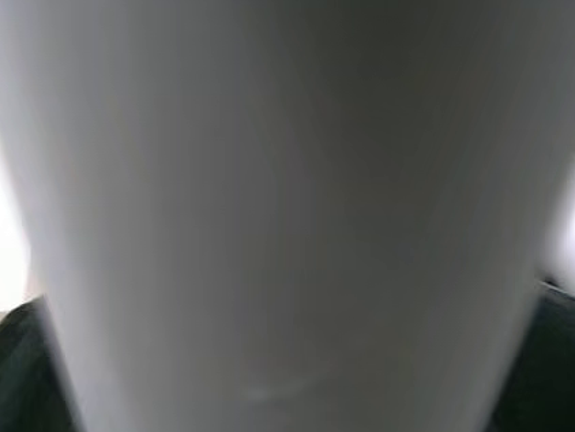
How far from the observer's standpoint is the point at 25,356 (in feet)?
0.213

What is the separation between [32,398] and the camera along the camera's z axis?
6.1 centimetres

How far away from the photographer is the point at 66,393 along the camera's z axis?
67 mm

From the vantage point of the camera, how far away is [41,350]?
0.067 m

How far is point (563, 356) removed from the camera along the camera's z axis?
0.068m
